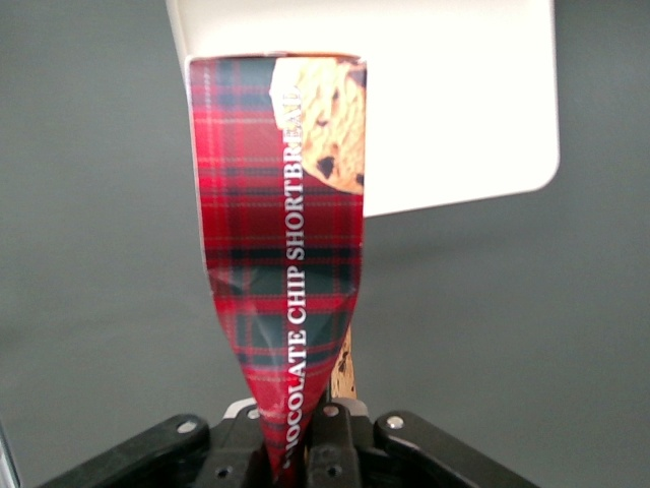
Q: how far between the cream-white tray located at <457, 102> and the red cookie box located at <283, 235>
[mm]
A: 386
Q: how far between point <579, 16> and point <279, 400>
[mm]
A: 501
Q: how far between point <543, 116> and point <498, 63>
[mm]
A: 76
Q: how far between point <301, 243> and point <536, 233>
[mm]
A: 442
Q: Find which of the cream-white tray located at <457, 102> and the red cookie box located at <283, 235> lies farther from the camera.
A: cream-white tray
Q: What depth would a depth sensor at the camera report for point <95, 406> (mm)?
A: 458
